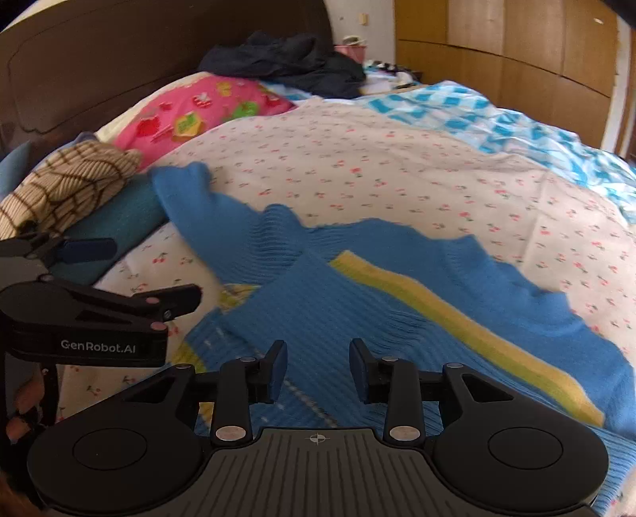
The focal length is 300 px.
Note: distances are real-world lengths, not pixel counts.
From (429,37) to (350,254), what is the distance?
89.78 inches

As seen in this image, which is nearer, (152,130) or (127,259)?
(127,259)

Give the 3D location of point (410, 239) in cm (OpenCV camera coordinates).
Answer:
(8.5, -3.3, 26.6)

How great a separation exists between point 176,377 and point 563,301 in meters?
0.289

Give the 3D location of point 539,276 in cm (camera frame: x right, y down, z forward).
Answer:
(22.1, 0.1, 23.7)

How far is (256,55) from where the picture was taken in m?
0.606

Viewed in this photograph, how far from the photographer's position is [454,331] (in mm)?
196

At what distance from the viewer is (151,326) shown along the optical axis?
0.113 m

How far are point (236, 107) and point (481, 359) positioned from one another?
67.7 centimetres

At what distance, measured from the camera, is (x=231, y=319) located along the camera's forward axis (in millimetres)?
213

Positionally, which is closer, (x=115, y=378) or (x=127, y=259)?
(x=115, y=378)

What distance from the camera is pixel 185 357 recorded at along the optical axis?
0.651 feet

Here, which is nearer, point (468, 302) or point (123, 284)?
point (468, 302)

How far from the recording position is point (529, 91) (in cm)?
134.4

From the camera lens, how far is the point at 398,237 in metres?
0.269

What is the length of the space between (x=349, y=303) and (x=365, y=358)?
12.0cm

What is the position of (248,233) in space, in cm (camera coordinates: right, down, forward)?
(-7.2, -4.3, 29.8)

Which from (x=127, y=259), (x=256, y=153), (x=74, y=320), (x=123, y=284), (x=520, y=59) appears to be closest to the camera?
(x=74, y=320)

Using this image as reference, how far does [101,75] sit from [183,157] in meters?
0.530

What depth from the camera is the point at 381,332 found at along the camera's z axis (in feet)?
0.667

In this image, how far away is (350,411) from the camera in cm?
16.2

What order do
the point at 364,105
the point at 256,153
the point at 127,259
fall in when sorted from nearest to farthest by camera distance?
the point at 127,259
the point at 256,153
the point at 364,105

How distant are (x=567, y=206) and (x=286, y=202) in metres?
0.391
